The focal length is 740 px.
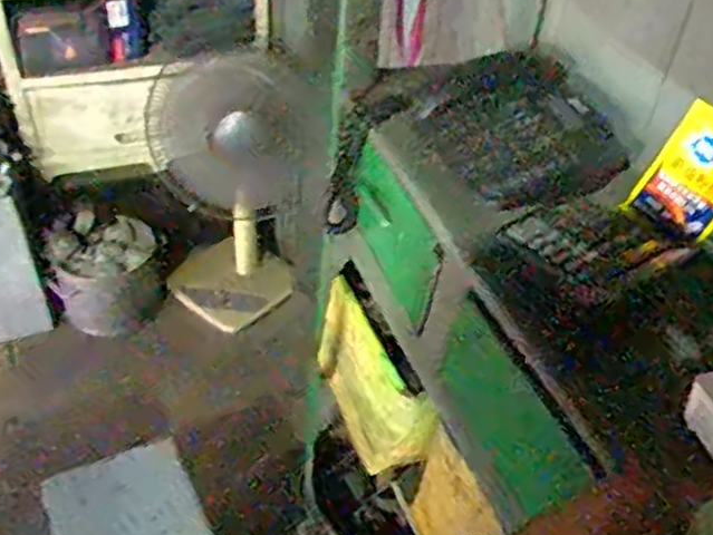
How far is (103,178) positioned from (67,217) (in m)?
0.138

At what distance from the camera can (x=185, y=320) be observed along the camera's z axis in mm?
2098

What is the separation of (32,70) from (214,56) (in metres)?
0.431

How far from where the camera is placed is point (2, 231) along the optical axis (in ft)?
5.970

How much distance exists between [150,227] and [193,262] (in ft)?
0.490

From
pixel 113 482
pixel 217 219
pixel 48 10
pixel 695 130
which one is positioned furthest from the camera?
pixel 217 219

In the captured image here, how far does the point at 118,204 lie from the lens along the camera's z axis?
204.8cm

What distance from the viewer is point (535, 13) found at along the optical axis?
2.897 ft

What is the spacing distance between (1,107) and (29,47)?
6.54 inches

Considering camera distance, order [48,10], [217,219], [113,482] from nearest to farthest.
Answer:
1. [113,482]
2. [48,10]
3. [217,219]

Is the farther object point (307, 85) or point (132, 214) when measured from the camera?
point (132, 214)

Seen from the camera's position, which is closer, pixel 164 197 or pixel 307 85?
pixel 307 85

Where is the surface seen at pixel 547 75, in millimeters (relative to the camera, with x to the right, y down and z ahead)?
(207, -209, 790)

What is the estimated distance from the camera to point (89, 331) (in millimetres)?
2096

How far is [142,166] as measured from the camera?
2044 mm

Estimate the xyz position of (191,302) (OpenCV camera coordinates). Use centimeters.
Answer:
(-44.6, 9.5, 203.1)

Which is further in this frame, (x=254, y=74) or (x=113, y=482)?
(x=254, y=74)

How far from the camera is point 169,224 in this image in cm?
206.3

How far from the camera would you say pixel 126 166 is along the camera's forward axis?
2.041 meters

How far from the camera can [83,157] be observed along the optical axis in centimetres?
199.3

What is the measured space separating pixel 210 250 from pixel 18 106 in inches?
23.17

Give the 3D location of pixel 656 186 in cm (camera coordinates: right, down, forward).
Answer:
(29.5, -7.9, 70.8)

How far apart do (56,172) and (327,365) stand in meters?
1.286
